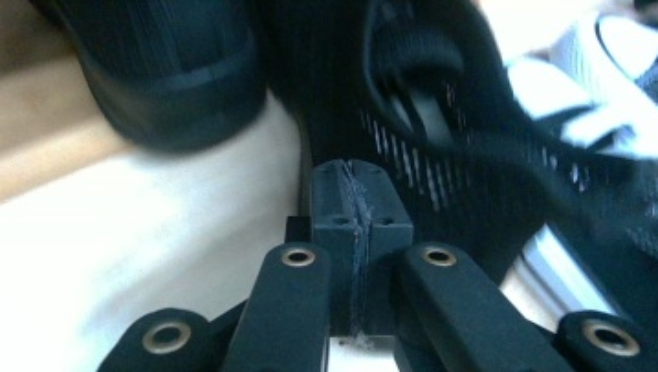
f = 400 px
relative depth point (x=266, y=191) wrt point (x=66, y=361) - 0.056 m
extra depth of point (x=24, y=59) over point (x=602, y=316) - 0.158 m
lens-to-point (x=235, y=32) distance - 0.175 m
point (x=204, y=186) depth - 0.205 m
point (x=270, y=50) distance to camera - 0.200 m
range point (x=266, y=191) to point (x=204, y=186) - 0.033 m
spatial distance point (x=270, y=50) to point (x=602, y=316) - 0.178 m
